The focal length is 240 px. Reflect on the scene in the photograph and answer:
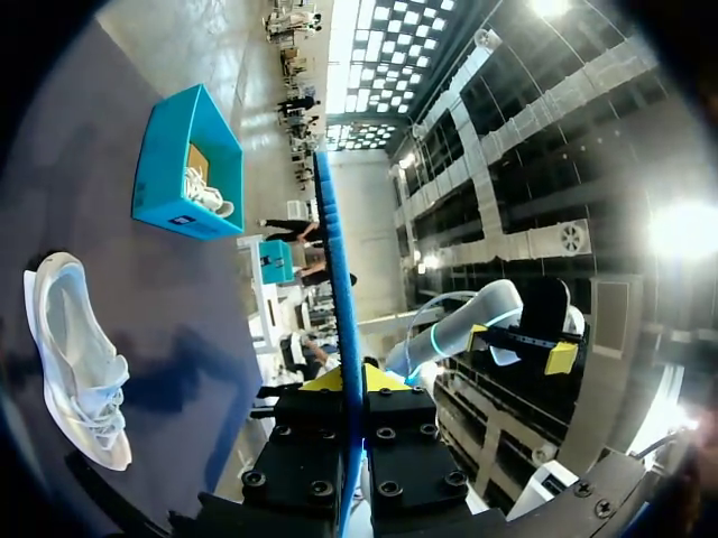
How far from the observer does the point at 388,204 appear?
860.7cm

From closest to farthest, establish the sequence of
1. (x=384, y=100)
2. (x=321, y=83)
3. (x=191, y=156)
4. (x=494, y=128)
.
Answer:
1. (x=191, y=156)
2. (x=494, y=128)
3. (x=321, y=83)
4. (x=384, y=100)

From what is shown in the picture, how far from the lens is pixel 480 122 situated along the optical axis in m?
4.876

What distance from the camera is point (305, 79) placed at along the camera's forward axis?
19.397 ft

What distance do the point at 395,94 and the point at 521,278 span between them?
25.270ft

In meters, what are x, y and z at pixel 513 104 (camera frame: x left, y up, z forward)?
(-3.830, 4.170, 3.711)

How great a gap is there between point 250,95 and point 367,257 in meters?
6.269

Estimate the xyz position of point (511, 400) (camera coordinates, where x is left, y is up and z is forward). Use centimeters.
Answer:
(-412.7, -338.3, 470.4)

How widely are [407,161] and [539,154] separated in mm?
5593

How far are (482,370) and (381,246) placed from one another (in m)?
5.376

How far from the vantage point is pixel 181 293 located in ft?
1.555

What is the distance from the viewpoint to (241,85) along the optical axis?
2.762m

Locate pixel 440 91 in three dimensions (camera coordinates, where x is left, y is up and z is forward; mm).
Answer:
(-2918, 6432, 6089)

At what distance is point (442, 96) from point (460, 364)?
874.1cm

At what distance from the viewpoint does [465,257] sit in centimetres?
639.7

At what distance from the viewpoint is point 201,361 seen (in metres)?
0.509

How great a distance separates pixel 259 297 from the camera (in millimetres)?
1430

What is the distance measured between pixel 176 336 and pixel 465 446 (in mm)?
8787

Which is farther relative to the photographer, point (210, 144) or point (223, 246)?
point (223, 246)

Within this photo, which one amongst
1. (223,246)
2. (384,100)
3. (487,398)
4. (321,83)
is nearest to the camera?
(223,246)

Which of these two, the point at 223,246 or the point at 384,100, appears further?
the point at 384,100

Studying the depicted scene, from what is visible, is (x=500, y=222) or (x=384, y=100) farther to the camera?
(x=384, y=100)

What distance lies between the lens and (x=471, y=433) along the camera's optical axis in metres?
5.760
